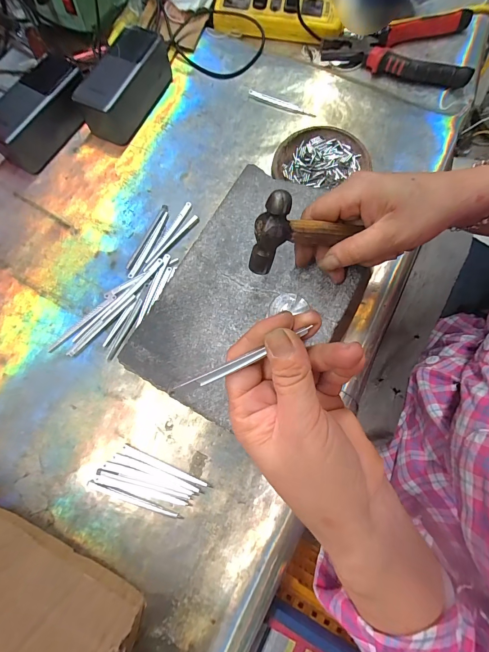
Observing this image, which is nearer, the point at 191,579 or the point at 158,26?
the point at 191,579

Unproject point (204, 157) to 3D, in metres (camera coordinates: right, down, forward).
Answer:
(-0.050, -0.209, 0.394)

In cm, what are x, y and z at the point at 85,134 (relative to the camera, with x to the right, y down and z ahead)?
(-20.2, -24.3, 40.3)

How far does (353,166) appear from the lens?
14.67 inches

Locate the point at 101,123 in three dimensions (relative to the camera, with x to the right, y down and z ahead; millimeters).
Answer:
(-170, -240, 375)

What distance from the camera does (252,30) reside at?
1.441 feet

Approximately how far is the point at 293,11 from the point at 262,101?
0.436 feet

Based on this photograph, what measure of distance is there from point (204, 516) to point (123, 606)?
0.278ft

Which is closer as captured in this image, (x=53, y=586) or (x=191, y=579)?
(x=53, y=586)

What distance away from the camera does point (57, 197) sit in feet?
1.247

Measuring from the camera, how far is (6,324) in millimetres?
342

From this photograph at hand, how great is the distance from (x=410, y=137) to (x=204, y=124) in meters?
0.258

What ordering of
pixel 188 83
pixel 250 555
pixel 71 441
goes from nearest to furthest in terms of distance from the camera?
1. pixel 250 555
2. pixel 71 441
3. pixel 188 83

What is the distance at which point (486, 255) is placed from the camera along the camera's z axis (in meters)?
0.422

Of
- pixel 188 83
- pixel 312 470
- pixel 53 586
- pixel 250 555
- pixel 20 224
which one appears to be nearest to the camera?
pixel 312 470

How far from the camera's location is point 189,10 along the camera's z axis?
42.8 centimetres

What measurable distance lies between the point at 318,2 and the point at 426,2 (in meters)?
0.171

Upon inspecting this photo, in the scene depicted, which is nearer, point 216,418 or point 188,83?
point 216,418

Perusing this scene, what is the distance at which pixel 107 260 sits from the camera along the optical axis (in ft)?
1.179

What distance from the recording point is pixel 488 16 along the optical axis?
46.1cm

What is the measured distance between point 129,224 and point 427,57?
47.1 centimetres

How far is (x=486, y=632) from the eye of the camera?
20.1cm

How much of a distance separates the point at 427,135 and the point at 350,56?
0.519 feet
